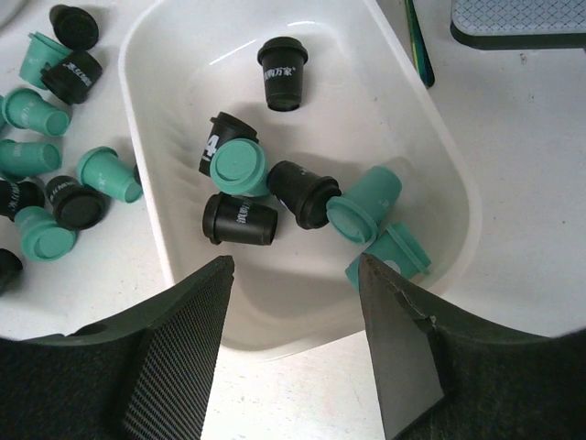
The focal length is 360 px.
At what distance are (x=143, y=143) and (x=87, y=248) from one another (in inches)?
4.78

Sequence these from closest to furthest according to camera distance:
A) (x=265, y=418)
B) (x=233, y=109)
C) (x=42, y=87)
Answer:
(x=265, y=418), (x=233, y=109), (x=42, y=87)

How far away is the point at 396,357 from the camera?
0.094 m

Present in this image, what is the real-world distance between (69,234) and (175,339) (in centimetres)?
24.6

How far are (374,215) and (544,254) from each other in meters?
0.104

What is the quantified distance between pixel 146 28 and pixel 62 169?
0.148 m

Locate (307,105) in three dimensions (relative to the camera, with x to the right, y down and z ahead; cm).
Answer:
(0.9, -8.6, 26.5)

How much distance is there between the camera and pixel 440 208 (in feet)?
0.668

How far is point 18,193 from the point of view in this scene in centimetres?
28.7

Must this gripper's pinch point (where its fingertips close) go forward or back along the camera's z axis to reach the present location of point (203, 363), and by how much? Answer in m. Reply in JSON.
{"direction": "back", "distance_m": 0.042}

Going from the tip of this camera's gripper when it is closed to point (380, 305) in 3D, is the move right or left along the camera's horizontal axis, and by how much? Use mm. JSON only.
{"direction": "right", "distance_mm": 32}

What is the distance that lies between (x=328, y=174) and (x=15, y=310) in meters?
0.274

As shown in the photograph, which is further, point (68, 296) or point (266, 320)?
point (68, 296)

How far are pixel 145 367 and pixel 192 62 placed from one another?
27.1 cm

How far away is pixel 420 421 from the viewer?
0.078m

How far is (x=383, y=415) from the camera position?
11.1 cm

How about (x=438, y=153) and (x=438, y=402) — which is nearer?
(x=438, y=402)

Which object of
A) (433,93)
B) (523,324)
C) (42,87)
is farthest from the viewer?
(42,87)

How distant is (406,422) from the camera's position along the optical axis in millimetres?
86

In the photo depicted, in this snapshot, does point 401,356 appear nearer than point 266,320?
Yes

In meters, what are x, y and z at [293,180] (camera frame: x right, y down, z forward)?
(-0.001, -0.026, 0.223)

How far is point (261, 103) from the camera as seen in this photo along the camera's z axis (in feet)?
0.900

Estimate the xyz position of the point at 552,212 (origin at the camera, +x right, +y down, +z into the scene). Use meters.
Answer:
(0.155, -0.006, 0.214)

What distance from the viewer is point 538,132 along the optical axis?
226 millimetres

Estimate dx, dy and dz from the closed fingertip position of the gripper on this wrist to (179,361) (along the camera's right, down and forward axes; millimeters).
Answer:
(-22, 15, -63)

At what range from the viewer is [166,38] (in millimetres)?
257

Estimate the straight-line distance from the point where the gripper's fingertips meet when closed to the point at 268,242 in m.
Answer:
0.085
